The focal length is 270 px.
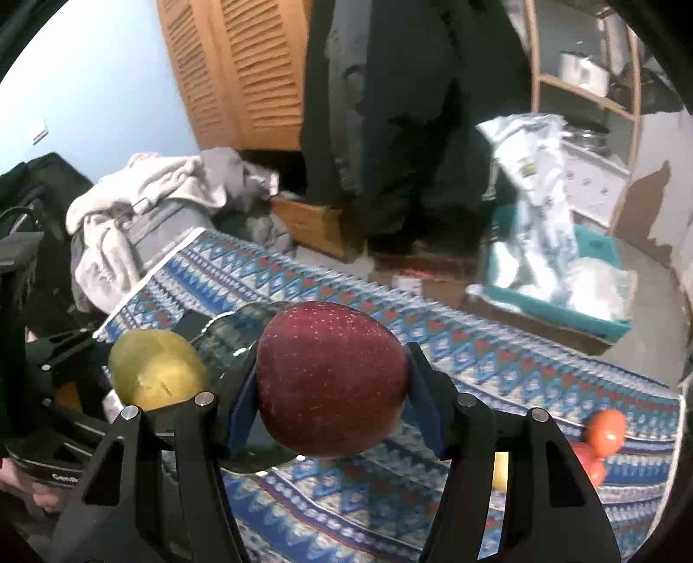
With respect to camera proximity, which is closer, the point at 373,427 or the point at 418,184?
the point at 373,427

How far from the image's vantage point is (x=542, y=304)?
1.150 feet

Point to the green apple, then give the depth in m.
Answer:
[158,368], 0.129 m

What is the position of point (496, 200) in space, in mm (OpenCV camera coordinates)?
(342, -168, 474)

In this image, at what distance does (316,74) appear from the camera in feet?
1.490

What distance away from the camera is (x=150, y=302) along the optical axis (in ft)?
1.532

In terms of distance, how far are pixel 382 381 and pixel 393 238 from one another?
0.818 m

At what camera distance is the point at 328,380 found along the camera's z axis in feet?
0.275

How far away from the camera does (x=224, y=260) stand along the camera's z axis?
50.6 centimetres

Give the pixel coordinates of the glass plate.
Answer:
(230, 334)

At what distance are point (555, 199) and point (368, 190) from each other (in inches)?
16.23

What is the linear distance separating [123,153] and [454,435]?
1275mm

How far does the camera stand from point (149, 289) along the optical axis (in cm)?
48.7

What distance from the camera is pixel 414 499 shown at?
200 millimetres

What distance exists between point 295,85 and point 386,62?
319 millimetres

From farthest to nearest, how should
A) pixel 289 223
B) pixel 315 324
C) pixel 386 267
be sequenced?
pixel 289 223
pixel 386 267
pixel 315 324

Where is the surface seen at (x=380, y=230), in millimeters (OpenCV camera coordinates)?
(100, -109, 570)

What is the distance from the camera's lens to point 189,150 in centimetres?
100.6

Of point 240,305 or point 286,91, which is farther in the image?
point 286,91

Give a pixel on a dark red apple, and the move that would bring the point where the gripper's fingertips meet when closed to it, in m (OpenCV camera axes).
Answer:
[331,381], offset (-0.002, -0.003, -0.045)
